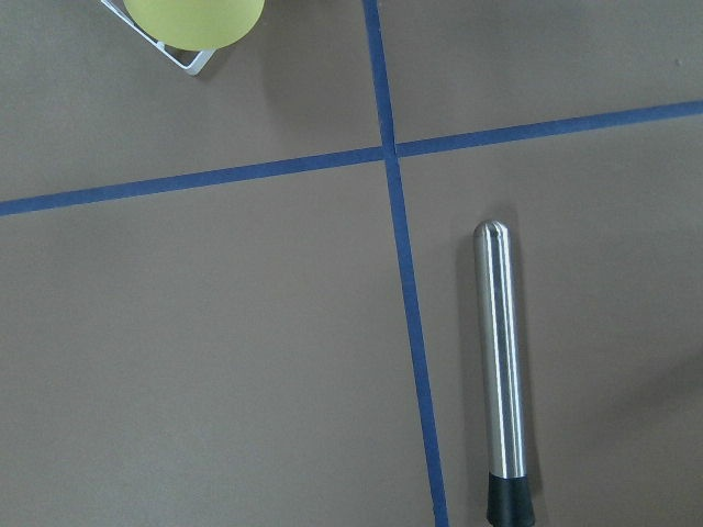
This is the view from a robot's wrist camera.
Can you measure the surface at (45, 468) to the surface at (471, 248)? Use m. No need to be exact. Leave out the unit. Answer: 0.35
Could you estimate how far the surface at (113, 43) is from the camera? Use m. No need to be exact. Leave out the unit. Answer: 0.36
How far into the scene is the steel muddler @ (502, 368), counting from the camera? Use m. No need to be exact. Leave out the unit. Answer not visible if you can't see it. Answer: 0.35
